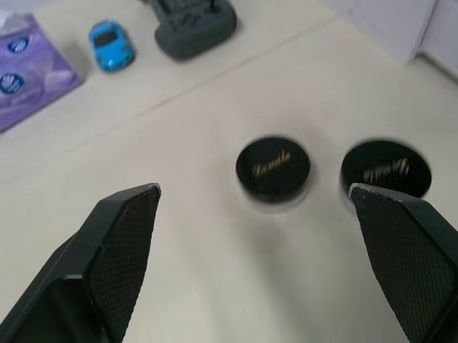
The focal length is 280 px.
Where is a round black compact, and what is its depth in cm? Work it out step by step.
Pixel: (273, 167)
Edges: (236, 170), (310, 170)
Size in the image = 310 - 236 = 74 px
Actual size: about 5.0 cm
Distance = focal length * actual size / size in the image = 280 * 5.0 / 74 = 18.9 cm
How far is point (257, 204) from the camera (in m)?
0.201
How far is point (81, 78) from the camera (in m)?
0.352
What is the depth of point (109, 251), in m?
0.062
